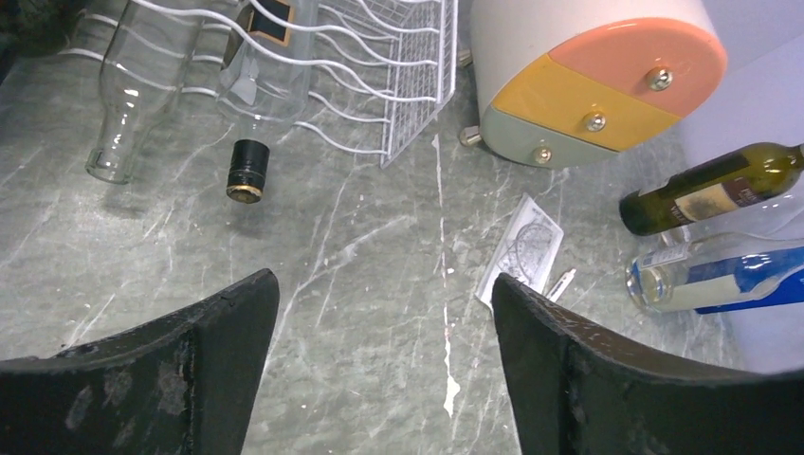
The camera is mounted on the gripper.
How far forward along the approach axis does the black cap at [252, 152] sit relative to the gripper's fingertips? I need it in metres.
About 0.179 metres along the axis.
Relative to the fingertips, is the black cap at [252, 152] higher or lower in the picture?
The black cap at [252, 152] is higher in the picture.
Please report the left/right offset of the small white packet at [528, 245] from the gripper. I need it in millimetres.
Should be 169 millimetres to the right.
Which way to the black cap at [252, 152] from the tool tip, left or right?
Looks like left.
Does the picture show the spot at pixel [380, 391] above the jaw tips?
No.
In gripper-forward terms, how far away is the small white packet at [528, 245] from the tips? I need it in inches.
Looks like 9.4 inches.
